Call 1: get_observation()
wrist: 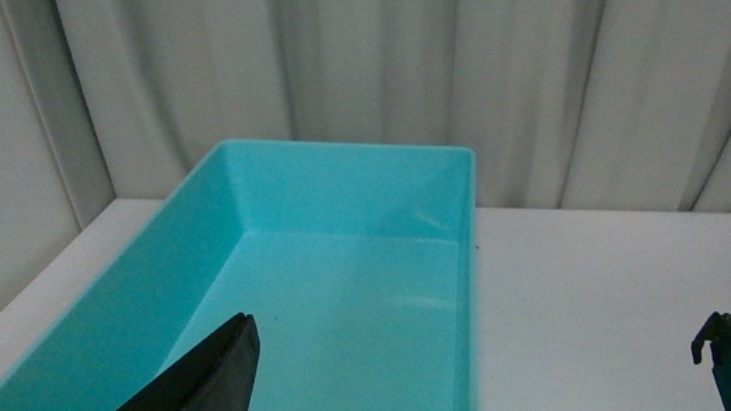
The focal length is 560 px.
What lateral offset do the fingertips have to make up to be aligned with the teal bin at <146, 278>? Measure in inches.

Left 8.1 in

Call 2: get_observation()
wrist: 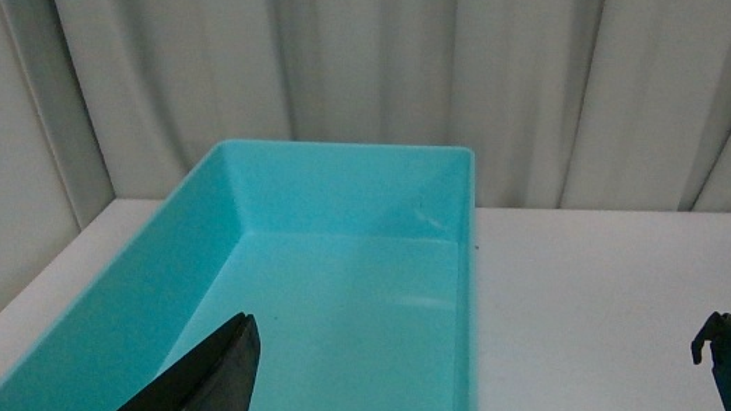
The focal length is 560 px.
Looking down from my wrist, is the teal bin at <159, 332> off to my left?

Yes

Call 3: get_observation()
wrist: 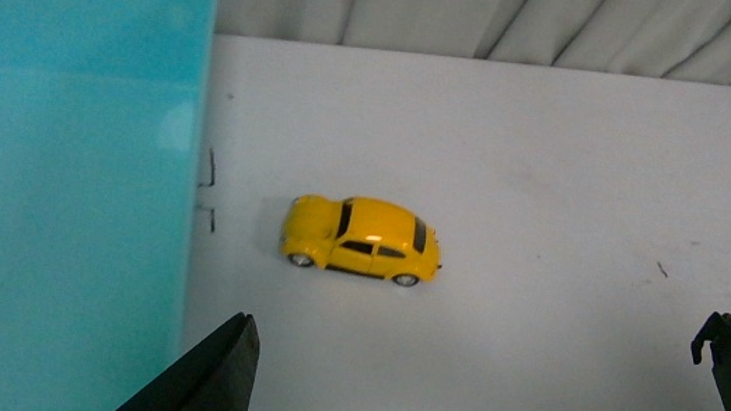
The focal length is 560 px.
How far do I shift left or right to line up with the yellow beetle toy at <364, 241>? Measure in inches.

Left 1.8 in

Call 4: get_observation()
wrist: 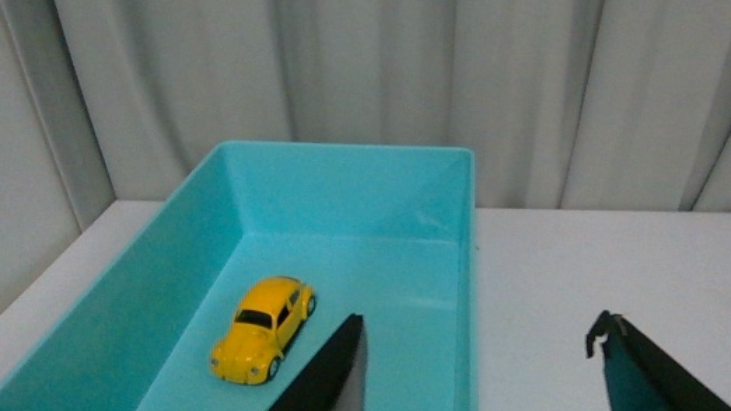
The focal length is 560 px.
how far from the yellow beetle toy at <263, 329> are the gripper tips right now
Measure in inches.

13.0 in

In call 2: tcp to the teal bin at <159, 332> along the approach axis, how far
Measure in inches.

9.1 in

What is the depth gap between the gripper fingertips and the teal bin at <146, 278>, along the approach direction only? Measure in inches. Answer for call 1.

9.4 in

